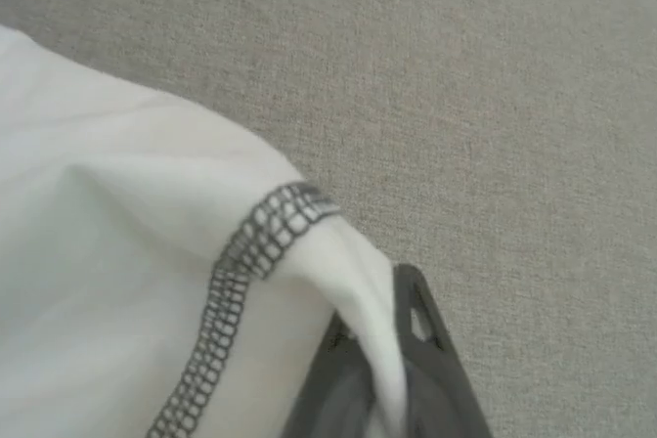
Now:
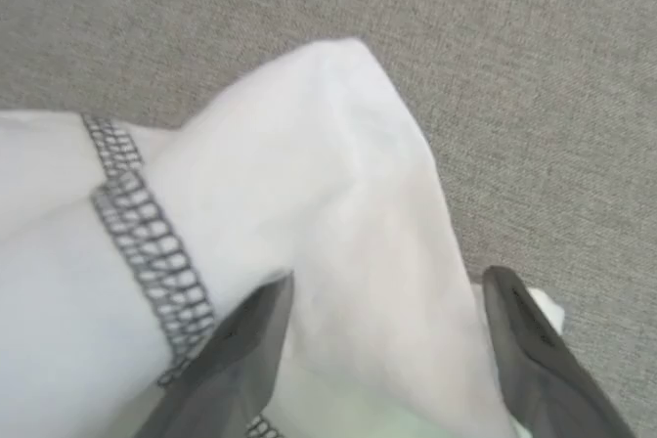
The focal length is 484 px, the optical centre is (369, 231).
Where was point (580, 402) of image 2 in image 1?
on the gripper
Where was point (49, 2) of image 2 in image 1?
out of view
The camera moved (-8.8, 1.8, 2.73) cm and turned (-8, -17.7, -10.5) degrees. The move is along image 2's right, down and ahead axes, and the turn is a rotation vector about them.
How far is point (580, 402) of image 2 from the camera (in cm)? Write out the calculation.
In image 1: it moves with the camera, so can't triangulate
Depth ≈ 7.4 cm
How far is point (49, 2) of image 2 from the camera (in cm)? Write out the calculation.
In image 1: out of view, so can't triangulate
Depth ≈ 13.0 cm
